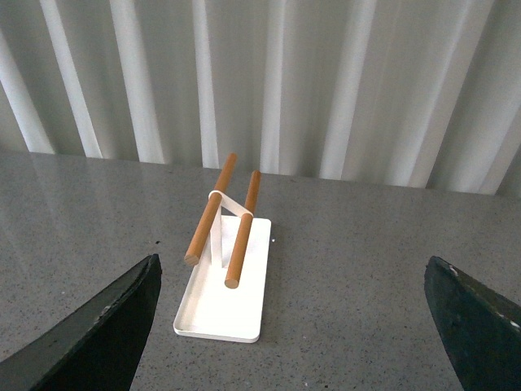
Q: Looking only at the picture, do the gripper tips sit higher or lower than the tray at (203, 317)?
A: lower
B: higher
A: B
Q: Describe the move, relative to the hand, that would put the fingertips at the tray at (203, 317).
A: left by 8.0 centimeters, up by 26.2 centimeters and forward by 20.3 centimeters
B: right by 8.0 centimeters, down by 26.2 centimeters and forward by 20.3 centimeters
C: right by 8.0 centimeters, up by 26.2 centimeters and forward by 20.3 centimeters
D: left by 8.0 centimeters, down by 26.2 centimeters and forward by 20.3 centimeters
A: D
